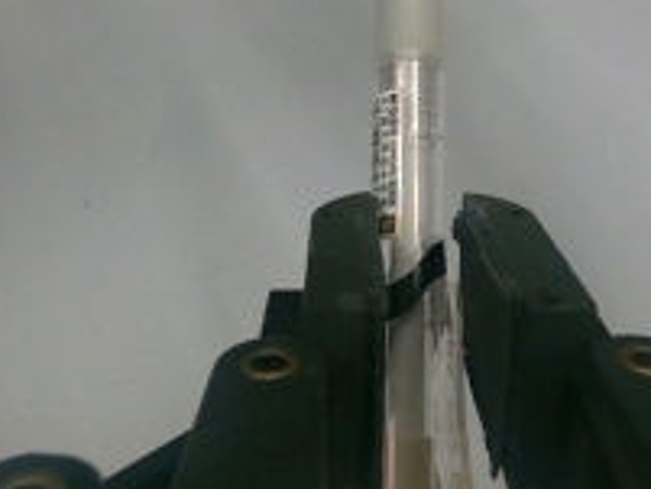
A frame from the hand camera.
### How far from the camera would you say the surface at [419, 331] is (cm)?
It's roughly 8.9 cm from the lens.

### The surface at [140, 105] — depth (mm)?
It's about 248 mm away.

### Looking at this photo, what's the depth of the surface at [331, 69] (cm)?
The camera is 24.6 cm from the surface at [331, 69].

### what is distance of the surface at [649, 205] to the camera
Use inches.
Its depth is about 8.1 in.

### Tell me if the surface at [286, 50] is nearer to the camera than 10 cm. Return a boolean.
false

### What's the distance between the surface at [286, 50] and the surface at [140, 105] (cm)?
About 5.5 cm apart.

